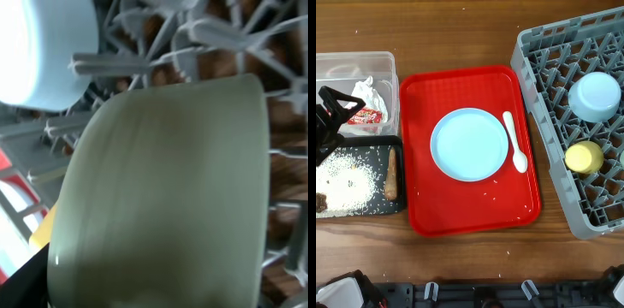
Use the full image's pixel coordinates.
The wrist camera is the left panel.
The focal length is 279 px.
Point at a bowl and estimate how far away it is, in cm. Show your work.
Position in the image: (164, 197)
Edge pixels: (60, 191), (269, 191)
Size in the image = 269 - 60 = 209 px
Actual size ~ 5.3 cm
Distance from the camera = focal length * actual size / size in the image = 279 * 5.3 / 209 = 7.1 cm
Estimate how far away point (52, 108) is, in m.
0.233
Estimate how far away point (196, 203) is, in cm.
6.5
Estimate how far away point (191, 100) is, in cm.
7.8
